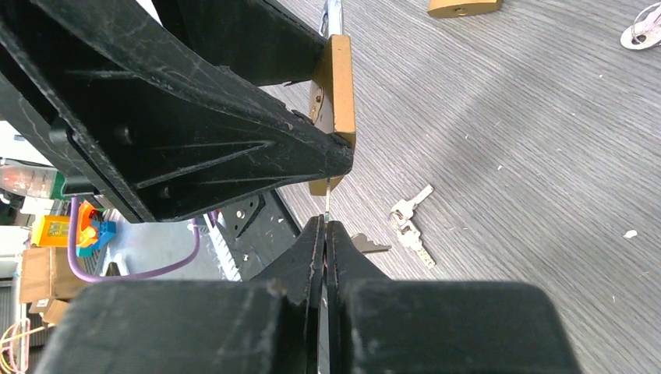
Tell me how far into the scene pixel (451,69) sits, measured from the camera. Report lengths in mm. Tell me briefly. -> About 270 mm.
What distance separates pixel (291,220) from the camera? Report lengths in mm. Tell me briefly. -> 379 mm, roughly.
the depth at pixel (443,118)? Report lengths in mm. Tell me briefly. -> Roughly 269 mm from the viewpoint.
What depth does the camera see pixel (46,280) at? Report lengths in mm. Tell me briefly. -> It's about 2259 mm away.
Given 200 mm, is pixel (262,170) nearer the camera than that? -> yes
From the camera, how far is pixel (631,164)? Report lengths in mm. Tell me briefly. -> 191 mm or so.
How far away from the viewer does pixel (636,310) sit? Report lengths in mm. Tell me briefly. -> The camera is 182 mm from pixel (636,310).
